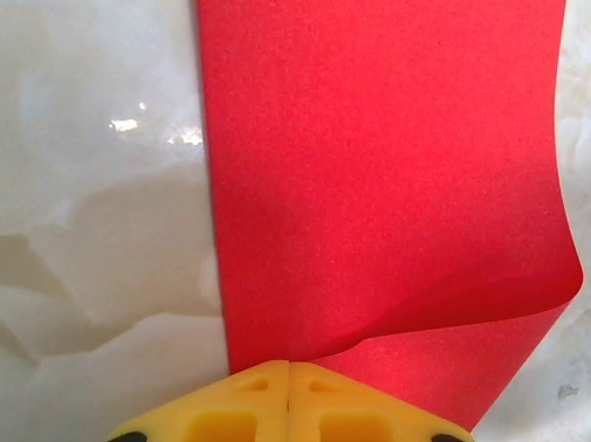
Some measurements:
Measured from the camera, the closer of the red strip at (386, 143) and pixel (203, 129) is pixel (203, 129).
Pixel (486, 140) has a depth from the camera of 110 millimeters.
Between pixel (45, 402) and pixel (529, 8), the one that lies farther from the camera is pixel (529, 8).
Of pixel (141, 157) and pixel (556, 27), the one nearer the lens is pixel (141, 157).
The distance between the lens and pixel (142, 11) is 65 millimeters.
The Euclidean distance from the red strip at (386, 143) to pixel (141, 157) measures 49 millimeters.
